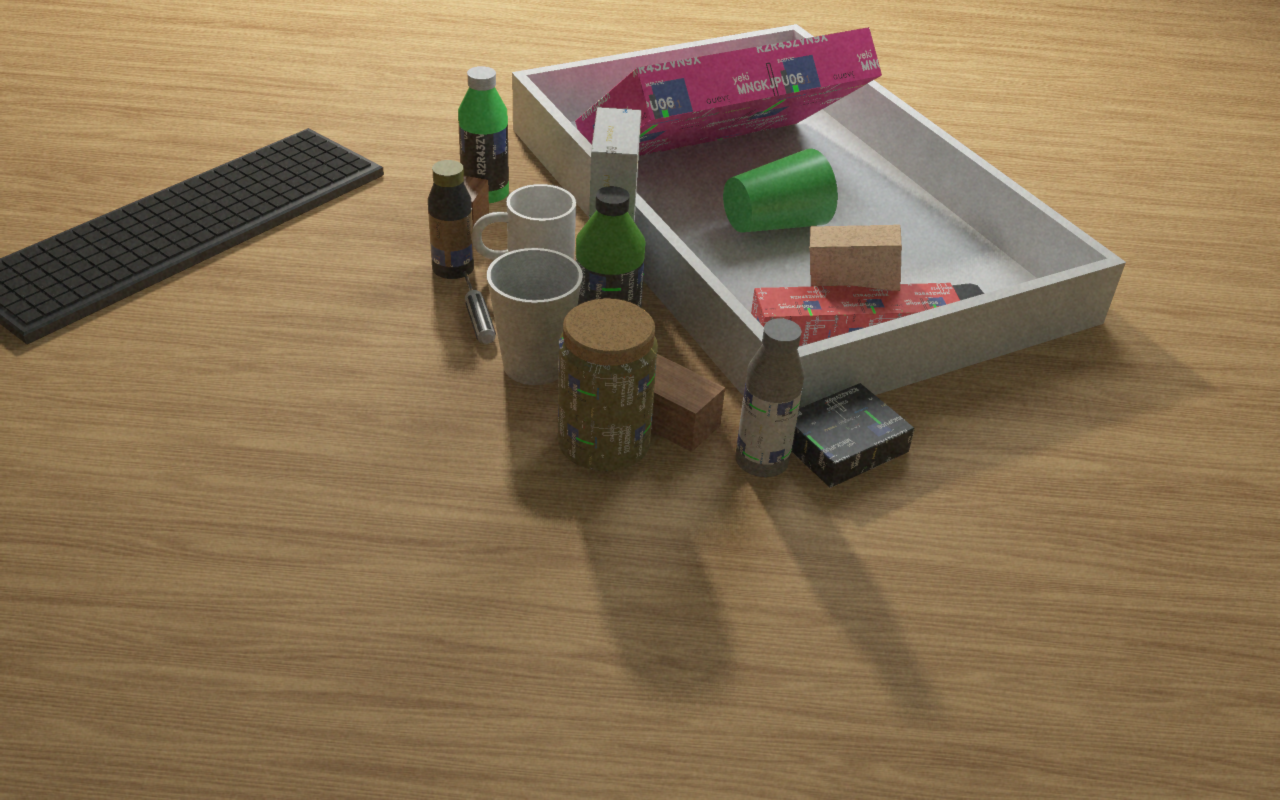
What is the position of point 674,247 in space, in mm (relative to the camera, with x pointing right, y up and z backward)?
(33, 147, -1187)

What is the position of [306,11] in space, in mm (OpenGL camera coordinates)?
(-470, 548, -1739)

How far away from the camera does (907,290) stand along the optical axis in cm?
121.5

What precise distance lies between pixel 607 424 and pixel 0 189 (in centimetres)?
78.8

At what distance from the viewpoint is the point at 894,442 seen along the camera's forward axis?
1.066 metres

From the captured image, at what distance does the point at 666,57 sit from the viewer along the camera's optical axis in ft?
5.024

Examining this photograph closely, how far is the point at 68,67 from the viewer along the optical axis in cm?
157.0

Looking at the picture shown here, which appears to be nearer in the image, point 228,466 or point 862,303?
point 228,466

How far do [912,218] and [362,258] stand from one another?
23.95 inches

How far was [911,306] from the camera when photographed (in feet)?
3.917

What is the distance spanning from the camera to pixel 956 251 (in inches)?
52.84

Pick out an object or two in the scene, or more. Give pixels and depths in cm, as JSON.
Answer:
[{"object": "bottle", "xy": [771, 401], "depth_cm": 100.2}, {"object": "cup", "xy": [532, 319], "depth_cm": 107.4}]

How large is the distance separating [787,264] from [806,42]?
0.813ft

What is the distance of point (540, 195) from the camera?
1.264m

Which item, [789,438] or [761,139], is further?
[761,139]

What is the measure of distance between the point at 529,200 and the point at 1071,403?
56.8 cm

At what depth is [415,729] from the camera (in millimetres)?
846

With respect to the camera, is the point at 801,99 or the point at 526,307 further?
the point at 801,99
